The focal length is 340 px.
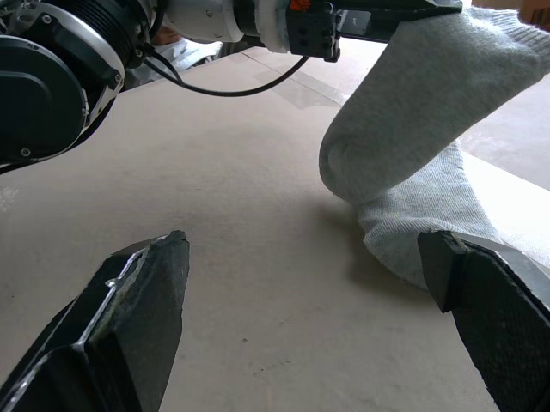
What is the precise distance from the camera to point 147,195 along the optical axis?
0.309m

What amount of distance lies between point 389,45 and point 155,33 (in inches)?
6.64

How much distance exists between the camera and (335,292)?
0.623ft

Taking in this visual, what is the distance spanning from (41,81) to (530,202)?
315mm

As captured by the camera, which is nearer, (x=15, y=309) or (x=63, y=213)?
(x=15, y=309)

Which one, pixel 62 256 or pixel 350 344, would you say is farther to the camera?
pixel 62 256

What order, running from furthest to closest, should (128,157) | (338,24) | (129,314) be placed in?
(128,157)
(338,24)
(129,314)

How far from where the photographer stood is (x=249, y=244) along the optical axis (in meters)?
0.233

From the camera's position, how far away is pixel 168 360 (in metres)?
0.076

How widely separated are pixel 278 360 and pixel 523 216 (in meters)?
0.186

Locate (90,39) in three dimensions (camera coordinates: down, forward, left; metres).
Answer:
(-0.098, 0.196, 0.110)

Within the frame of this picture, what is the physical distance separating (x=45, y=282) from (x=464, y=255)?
274 mm

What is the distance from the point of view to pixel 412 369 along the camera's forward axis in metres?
0.151

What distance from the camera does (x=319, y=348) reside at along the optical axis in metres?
0.168

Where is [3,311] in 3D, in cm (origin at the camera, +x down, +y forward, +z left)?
(7.4, 23.1, 19.0)

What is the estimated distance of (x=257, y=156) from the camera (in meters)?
0.323

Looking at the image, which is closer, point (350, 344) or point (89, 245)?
point (350, 344)

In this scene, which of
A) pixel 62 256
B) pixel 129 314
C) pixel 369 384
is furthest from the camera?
pixel 62 256

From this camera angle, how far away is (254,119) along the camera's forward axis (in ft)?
1.270

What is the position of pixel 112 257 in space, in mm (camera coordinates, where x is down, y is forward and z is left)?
(12, 77, 38)

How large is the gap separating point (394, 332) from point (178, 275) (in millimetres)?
122

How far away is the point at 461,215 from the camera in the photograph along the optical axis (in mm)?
209

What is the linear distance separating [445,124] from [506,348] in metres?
0.145
